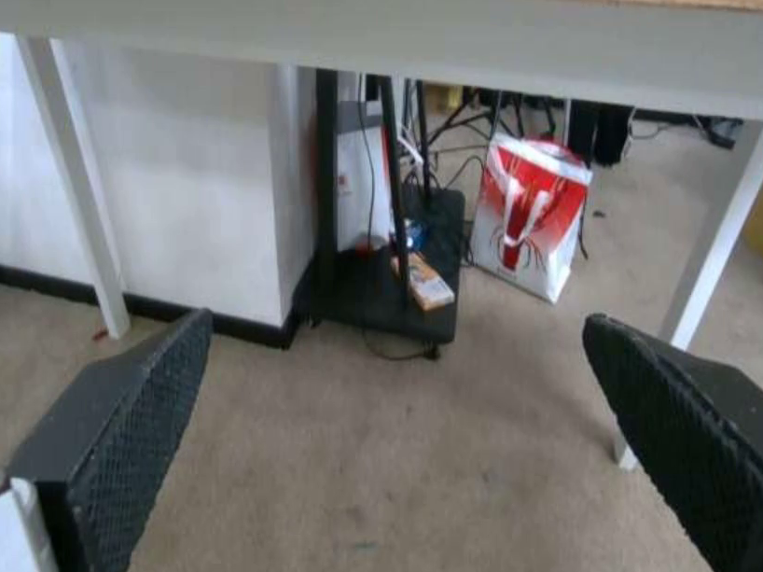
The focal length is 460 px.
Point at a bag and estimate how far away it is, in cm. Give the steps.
Position in the image: (534, 188)
Edges: (478, 205), (578, 228)
Span in pixels = √((578 − 478)² + (228 − 205)²) = 103 px
Real span ≈ 27.9 cm
Distance = focal length × real span ÷ span in pixels = 460 × 27.9 ÷ 103 = 124.6 cm
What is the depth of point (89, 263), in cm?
105.8
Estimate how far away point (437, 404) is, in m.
1.05
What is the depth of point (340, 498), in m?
0.87
